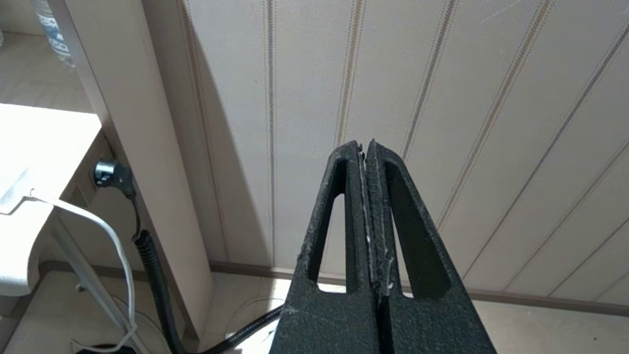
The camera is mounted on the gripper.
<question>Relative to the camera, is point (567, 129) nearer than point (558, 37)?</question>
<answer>no</answer>
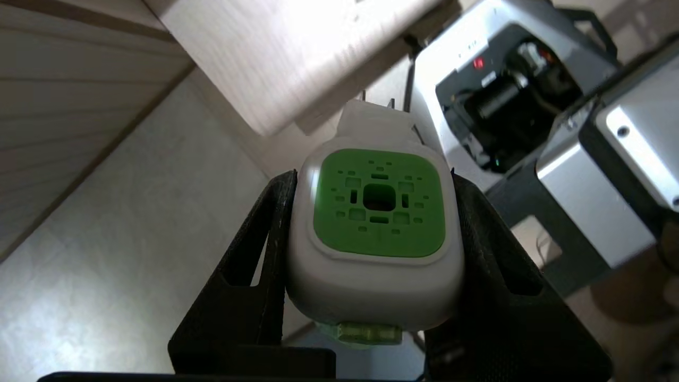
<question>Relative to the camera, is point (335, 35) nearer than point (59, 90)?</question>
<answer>yes</answer>
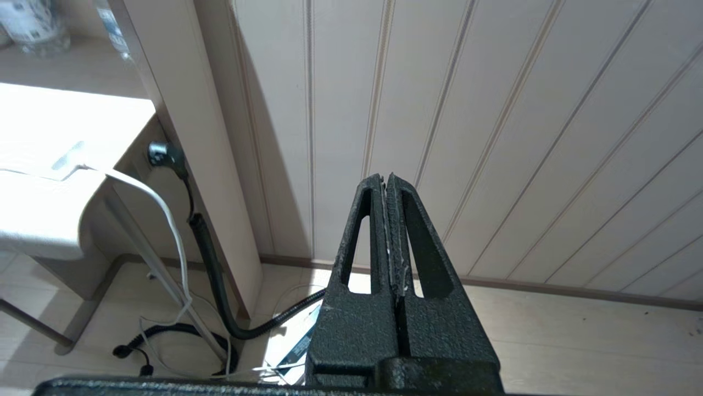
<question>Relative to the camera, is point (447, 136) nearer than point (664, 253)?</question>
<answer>yes</answer>
